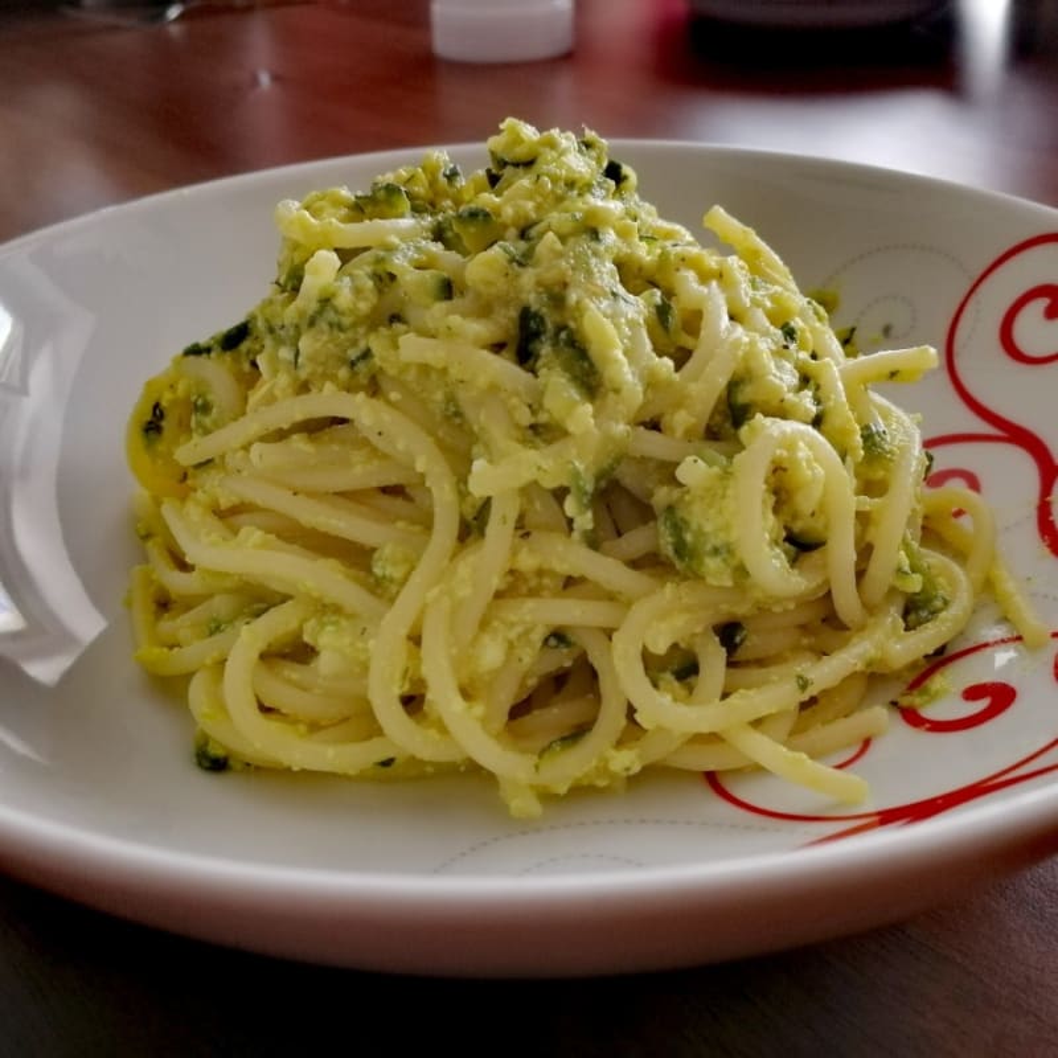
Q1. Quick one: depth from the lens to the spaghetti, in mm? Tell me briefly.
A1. The spaghetti is at a depth of 288 mm.

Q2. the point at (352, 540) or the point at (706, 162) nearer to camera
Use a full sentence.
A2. Between the point at (352, 540) and the point at (706, 162), the lens is nearest to the point at (352, 540).

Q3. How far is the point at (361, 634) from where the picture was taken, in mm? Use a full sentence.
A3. Looking through the camera, the point at (361, 634) is about 286 mm away.

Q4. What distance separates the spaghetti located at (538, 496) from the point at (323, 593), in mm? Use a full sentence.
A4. The straight-line distance between the spaghetti located at (538, 496) and the point at (323, 593) is 34 mm.

